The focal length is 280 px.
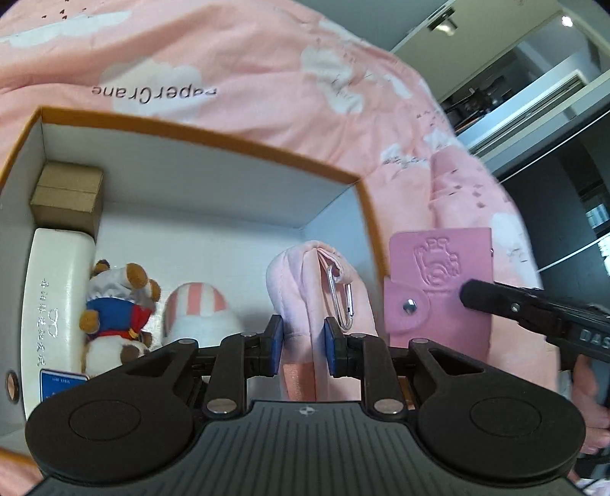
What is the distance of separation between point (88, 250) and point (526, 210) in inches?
86.03

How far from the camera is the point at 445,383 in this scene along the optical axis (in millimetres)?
64

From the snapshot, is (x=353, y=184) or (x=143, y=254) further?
(x=353, y=184)

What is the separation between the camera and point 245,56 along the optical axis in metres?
0.333

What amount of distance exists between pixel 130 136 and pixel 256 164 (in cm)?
10.7

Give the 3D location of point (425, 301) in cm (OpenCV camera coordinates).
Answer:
(9.0, 3.6, 19.9)

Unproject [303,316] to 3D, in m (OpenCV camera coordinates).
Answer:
(-0.001, 0.032, 0.141)

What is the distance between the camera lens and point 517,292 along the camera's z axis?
159mm

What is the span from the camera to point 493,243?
1.131 ft

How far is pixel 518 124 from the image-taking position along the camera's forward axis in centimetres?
224.3

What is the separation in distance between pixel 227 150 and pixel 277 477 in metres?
0.214

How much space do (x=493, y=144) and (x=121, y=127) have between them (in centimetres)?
349.2

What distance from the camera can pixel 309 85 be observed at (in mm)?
401

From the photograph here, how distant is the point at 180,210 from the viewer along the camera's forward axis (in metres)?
0.268

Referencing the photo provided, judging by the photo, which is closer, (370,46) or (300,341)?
(300,341)

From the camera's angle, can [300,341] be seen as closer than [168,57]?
Yes

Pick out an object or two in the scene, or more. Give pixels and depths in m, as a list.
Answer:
- striped plush (199, 309): 0.191 m
- silver carabiner (340, 301): 0.160 m
- pink pouch (300, 290): 0.148 m
- box (198, 137): 0.186 m
- plush bear (117, 305): 0.159 m

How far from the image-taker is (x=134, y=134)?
165 mm
